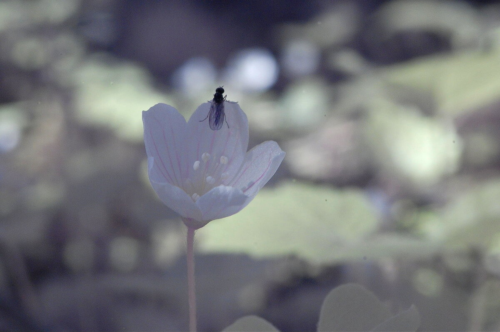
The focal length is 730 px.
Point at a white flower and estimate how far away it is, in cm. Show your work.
Pixel: (205, 162)
Endpoints: (144, 139), (264, 184)
Size in the image = √((264 − 144)² + (184 − 139)²) = 128 px
Real size ≈ 1.3 cm
Depth = focal length × real size ÷ size in the image = 730 × 1.3 ÷ 128 = 7.4 cm
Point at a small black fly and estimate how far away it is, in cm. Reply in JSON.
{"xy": [217, 110], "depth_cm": 7.6}
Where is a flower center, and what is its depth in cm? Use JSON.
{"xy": [206, 175], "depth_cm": 7.7}
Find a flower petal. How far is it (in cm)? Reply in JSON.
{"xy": [165, 142], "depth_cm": 7.3}
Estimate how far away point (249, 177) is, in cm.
7.3
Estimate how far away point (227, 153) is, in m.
0.076
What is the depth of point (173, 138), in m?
0.074
